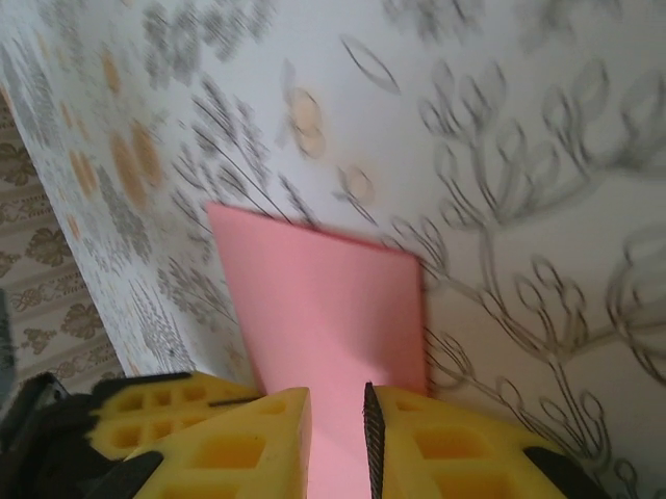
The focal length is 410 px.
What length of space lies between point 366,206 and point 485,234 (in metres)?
0.03

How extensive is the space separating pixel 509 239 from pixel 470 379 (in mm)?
31

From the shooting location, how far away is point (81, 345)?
71.9 cm

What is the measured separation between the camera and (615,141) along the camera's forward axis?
0.153ft

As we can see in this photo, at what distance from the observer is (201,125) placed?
12.6cm

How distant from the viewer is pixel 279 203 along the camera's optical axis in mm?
107

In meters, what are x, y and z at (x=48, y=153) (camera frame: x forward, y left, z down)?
(0.420, 0.301, -0.100)

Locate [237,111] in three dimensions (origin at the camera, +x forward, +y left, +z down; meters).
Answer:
(0.107, 0.026, -0.036)

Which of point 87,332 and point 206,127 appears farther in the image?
point 87,332

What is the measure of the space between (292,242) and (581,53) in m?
0.08

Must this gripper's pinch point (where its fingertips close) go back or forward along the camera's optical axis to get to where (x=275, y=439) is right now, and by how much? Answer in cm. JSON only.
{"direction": "back", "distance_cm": 2.6}

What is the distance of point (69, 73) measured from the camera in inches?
9.07

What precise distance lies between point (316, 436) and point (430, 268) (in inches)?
3.82

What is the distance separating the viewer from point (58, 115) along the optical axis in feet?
0.99

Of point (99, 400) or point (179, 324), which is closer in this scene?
point (99, 400)

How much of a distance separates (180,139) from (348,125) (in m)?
0.09

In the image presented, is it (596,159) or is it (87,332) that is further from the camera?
(87,332)

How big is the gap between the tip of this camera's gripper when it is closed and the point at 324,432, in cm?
5.4

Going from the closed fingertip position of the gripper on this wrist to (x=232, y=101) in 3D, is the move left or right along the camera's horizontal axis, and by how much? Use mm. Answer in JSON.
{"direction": "left", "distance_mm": 28}

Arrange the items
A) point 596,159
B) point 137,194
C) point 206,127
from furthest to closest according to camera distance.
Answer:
point 137,194, point 206,127, point 596,159

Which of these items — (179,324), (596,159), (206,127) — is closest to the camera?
(596,159)

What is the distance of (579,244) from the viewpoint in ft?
0.18

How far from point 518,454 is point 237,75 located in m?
0.10

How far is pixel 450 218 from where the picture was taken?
0.07 m

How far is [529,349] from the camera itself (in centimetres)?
6.5

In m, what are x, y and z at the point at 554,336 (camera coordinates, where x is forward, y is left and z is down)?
(0.061, -0.033, 0.013)

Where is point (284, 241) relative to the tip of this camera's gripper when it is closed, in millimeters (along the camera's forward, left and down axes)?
(19, 15, -38)
